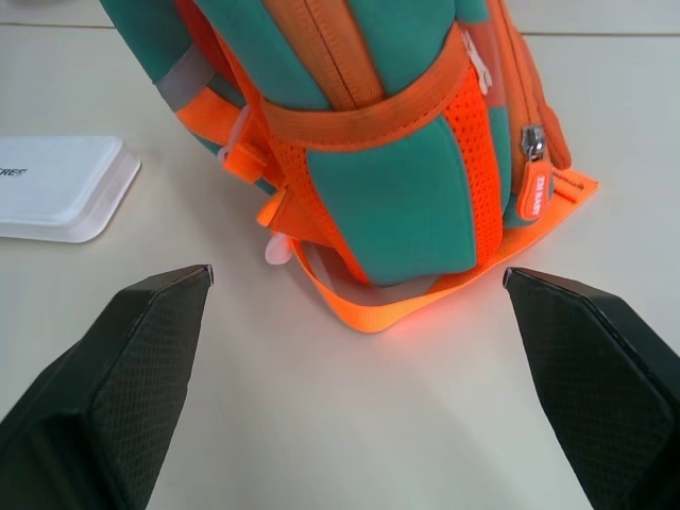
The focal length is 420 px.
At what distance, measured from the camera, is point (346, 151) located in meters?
0.121

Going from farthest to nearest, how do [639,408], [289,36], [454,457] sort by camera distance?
[454,457]
[289,36]
[639,408]

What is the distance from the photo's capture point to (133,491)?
0.064 m

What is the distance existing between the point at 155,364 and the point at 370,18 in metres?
0.088

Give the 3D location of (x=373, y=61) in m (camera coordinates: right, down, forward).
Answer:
(0.010, -0.049, 0.105)

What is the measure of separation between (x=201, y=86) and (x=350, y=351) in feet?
0.449

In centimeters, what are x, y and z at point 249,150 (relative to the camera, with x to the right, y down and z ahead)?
(-3.9, -4.8, 19.4)

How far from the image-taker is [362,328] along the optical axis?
183 mm

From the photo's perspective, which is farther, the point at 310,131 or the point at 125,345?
the point at 310,131

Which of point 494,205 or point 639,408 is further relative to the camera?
point 494,205

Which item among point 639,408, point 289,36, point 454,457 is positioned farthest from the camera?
point 454,457

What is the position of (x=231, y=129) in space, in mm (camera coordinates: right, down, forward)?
(-49, -60, 199)

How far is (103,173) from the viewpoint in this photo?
25.8 cm

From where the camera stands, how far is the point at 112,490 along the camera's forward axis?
0.193 feet

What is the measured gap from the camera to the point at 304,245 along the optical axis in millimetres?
196

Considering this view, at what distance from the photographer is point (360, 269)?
0.552 feet

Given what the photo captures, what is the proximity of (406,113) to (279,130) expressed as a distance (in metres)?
0.037

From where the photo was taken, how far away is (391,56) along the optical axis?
104 millimetres

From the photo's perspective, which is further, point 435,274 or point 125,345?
point 435,274

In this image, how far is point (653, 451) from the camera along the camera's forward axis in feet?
0.186

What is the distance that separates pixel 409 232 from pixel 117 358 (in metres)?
0.108

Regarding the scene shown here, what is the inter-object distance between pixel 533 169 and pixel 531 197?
11mm

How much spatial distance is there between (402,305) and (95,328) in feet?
0.431
